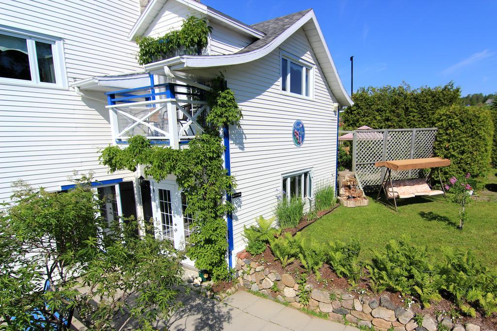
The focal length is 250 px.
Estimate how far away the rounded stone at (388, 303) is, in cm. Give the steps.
Edges: (379, 300), (396, 305)
True size ≈ 29.2 cm
Size in the image = √((396 − 379)² + (305 − 300)²) = 18 px
Depth = focal length × true size ÷ size in the image = 250 × 29.2 ÷ 18 = 405.6 cm
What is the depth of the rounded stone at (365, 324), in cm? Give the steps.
Edges: (357, 323), (372, 325)
True size ≈ 25.2 cm
Size in the image = √((372 − 357)² + (325 − 323)²) = 15 px
Depth = focal length × true size ÷ size in the image = 250 × 25.2 ÷ 15 = 420.0 cm
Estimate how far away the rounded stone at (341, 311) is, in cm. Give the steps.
Edges: (333, 310), (349, 312)
True size ≈ 30.1 cm
Size in the image = √((349 − 333)² + (312 − 310)²) = 16 px
Depth = focal length × true size ÷ size in the image = 250 × 30.1 ÷ 16 = 470.3 cm
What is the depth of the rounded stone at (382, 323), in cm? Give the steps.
Edges: (371, 320), (390, 327)
True size ≈ 33.4 cm
Size in the image = √((390 − 371)² + (327 − 320)²) = 20 px
Depth = focal length × true size ÷ size in the image = 250 × 33.4 ÷ 20 = 417.5 cm
